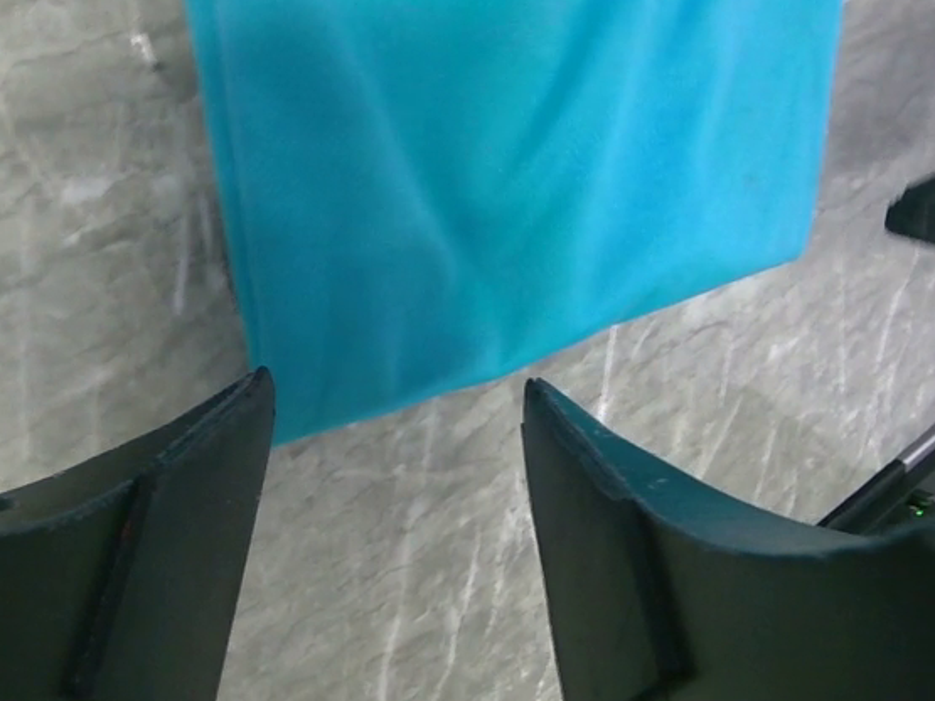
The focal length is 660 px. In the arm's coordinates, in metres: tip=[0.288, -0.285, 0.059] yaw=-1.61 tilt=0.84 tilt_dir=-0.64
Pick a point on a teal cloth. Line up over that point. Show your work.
Teal cloth: at (509, 127)
Spot straight below the gripper: (331, 352)
Offset right in the picture ≈ 0.052 m
Offset up in the picture ≈ 0.060 m
Picture right, in the arm's axes = (cos(yaw), sin(yaw)) = (cos(-1.61), sin(-1.61)) = (-0.039, -0.999)
Picture up, in the arm's axes = (-sin(yaw), cos(yaw)) = (0.999, -0.039)
Move = offset right × picture right + offset up × picture up = 0.052 × (-0.039, -0.999) + 0.060 × (0.999, -0.039) = (0.058, -0.054) m
New position = tip + move = (0.288, -0.285) + (0.058, -0.054) = (0.346, -0.339) m
Length of the move = √(0.058² + (-0.054)²) = 0.079 m
Lined up before moving (within 0.02 m)? 0.079 ≥ 0.02, so no
